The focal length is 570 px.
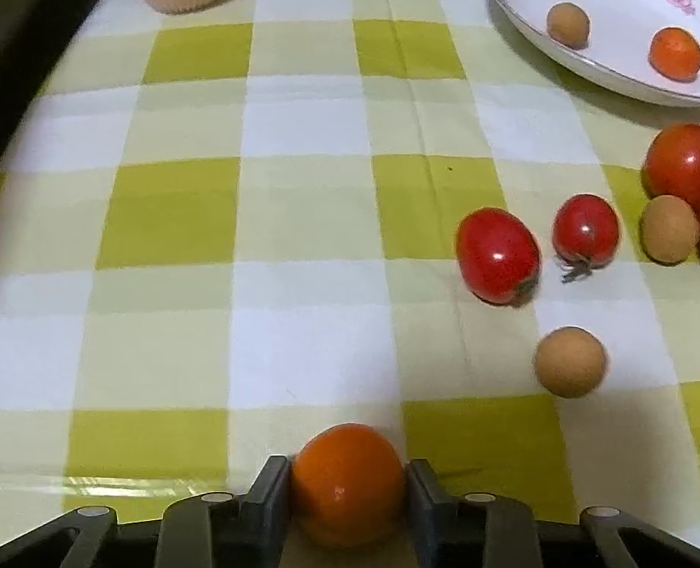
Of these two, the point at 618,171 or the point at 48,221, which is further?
the point at 618,171

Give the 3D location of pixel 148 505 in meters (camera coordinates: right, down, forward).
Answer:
(-0.064, 0.068, 0.161)

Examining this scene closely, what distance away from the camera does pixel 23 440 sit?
0.553ft

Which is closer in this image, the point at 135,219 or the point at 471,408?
the point at 471,408

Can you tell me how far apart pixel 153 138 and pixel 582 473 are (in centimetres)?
22.7

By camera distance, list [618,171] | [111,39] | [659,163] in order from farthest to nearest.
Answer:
[111,39]
[618,171]
[659,163]

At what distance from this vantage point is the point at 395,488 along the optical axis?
13.7 cm

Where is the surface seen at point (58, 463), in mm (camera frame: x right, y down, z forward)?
(-98, 58, 165)

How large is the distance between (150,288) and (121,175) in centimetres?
6.4

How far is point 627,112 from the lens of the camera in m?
0.280

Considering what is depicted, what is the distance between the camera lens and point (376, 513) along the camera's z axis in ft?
0.435

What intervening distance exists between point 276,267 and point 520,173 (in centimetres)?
11.9

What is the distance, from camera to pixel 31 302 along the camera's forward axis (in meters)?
0.198

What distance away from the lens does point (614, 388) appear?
193 millimetres

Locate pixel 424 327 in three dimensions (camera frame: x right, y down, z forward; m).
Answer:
(0.027, 0.015, 0.202)

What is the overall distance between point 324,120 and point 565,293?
0.133 meters

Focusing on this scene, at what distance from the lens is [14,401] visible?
0.176m

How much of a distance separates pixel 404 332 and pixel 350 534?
85mm

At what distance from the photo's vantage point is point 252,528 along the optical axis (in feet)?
0.336

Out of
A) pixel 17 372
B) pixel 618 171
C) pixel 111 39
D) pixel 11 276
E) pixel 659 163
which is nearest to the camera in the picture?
pixel 17 372

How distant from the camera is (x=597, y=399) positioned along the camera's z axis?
0.625ft

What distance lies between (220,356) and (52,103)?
0.592 feet

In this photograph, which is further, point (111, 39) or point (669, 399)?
point (111, 39)
